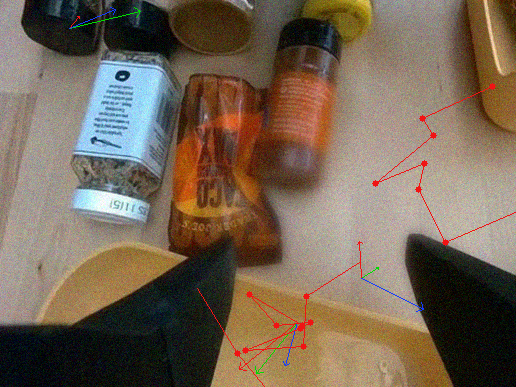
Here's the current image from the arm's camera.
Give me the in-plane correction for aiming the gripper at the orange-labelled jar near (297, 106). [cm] Left by 0.5 cm, up by 3.1 cm
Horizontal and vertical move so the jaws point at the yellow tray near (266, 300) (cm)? Left by 2.4 cm, down by 8.4 cm
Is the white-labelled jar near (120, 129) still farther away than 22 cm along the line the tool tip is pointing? No
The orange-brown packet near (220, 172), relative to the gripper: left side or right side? Left
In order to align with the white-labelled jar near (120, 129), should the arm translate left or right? Left
